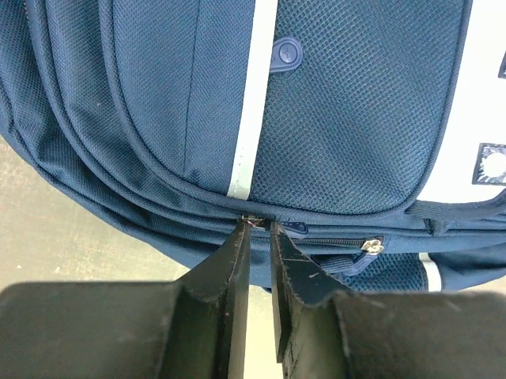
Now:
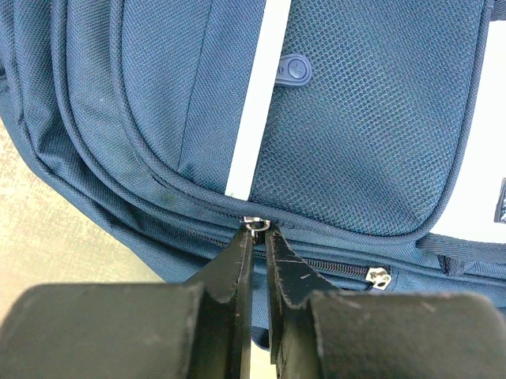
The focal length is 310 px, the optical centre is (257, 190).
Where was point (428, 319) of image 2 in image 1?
on the gripper
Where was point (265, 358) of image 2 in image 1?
hidden
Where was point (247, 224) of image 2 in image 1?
moved
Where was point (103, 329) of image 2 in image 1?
on the gripper
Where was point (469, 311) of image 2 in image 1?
on the gripper
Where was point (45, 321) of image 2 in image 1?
on the gripper
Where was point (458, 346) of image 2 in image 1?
on the gripper
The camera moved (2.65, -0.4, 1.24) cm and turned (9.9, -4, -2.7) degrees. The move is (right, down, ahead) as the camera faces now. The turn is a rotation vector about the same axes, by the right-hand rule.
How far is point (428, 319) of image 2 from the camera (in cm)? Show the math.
Match in image 1: it moves with the camera, so can't triangulate
Depth by eye ≈ 3.1 cm
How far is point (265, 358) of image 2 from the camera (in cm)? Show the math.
Match in image 1: hidden, so can't triangulate
Depth by eye ≈ 22.6 cm
